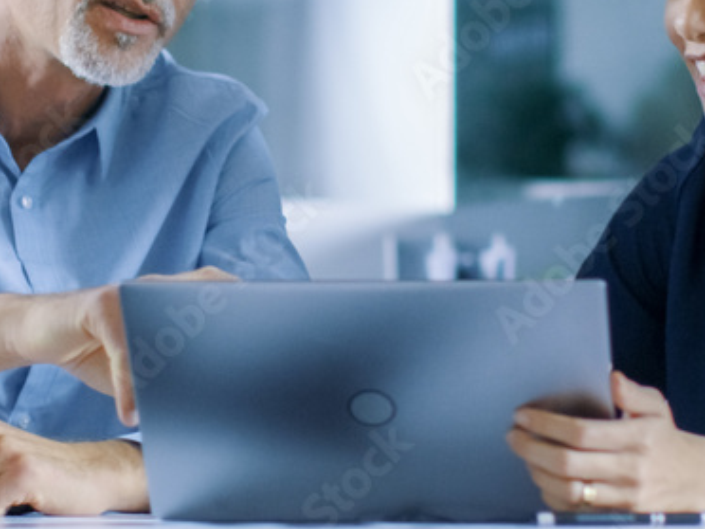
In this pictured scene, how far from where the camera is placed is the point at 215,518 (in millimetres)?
1093

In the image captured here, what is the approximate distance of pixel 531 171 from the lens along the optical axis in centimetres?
421

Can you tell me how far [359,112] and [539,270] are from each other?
57 cm

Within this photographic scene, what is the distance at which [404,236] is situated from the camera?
412 centimetres

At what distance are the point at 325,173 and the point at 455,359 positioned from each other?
3.10 metres

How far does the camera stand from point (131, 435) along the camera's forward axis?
1555 mm

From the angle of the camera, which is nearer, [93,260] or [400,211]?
[93,260]

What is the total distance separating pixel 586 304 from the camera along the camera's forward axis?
3.29ft

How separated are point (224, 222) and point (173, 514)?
2.34 feet

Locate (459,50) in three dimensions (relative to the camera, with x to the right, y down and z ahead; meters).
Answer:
(0.26, -0.52, 4.21)

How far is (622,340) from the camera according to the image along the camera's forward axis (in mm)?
1736

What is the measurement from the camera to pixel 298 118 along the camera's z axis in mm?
4079

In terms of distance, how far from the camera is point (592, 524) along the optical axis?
1.05 metres

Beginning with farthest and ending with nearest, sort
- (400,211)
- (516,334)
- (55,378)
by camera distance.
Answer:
(400,211) → (55,378) → (516,334)

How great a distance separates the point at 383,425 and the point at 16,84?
0.91m

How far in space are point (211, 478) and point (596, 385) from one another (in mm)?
244

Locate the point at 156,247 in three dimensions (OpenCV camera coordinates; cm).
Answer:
(-20, -2, 178)

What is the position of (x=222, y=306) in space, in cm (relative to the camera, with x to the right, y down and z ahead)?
(-7, 2, 101)

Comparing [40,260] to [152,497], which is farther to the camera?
[40,260]

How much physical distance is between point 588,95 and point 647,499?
320cm

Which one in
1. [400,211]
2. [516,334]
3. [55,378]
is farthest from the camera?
[400,211]

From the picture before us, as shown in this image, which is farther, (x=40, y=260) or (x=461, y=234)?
(x=461, y=234)

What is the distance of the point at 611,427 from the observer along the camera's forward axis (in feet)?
3.50
